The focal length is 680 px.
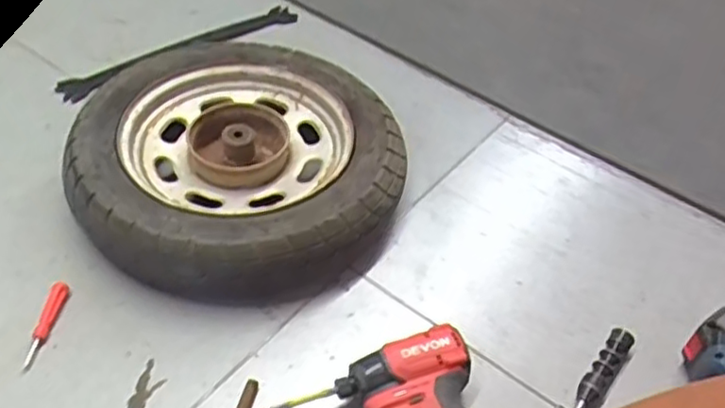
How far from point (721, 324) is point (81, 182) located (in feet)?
2.236

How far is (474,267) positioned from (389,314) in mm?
124

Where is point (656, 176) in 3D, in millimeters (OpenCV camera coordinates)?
(406, -38, 936)

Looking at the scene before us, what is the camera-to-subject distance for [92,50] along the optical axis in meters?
1.082

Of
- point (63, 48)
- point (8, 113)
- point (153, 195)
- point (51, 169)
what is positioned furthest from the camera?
point (63, 48)

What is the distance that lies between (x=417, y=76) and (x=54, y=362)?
0.695 metres

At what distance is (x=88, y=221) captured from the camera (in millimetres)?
734

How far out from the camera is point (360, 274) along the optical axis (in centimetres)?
77.4

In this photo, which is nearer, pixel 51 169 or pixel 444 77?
pixel 51 169

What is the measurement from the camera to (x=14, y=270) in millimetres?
751

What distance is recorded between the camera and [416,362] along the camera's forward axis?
24.87 inches

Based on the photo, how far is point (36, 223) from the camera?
31.14 inches

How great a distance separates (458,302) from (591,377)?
158mm

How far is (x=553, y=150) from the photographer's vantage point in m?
0.971

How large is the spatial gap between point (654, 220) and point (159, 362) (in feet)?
2.140

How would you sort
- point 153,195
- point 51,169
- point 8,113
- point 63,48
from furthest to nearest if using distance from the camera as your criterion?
point 63,48
point 8,113
point 51,169
point 153,195

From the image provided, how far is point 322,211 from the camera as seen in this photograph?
2.406 ft

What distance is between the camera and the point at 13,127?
93.1 centimetres

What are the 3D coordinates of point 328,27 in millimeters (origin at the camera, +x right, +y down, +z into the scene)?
(-58, -306, 1179)

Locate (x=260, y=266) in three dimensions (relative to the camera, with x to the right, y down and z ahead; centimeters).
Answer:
(-10.4, 6.4, 68.8)

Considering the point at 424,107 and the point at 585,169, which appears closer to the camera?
the point at 585,169

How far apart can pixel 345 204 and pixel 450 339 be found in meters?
0.192

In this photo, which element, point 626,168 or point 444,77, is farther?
point 444,77
